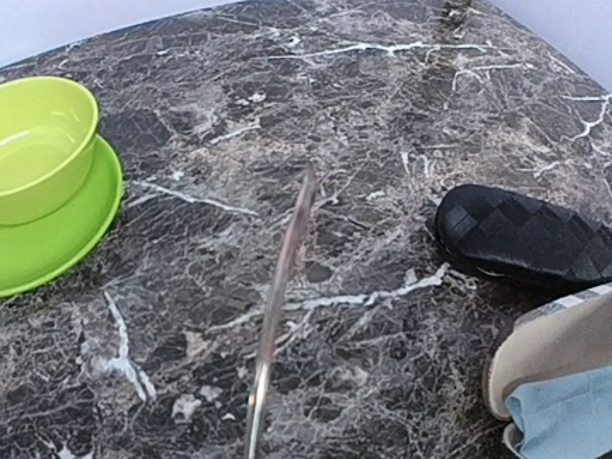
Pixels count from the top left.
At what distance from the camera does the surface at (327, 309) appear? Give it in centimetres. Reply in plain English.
The camera is separated from the surface at (327, 309) by 27.4 cm.

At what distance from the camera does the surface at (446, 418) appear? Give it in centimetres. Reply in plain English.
The camera is separated from the surface at (446, 418) by 24.3 cm.

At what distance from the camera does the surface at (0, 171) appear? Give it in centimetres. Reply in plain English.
The camera is separated from the surface at (0, 171) by 28.2 cm.

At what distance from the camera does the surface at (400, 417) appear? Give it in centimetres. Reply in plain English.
The camera is separated from the surface at (400, 417) by 24.0 cm.

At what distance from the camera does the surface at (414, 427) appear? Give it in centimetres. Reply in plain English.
The camera is separated from the surface at (414, 427) by 23.8 cm.

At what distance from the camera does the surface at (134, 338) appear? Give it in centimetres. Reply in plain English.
The camera is separated from the surface at (134, 338) by 24.3 cm.

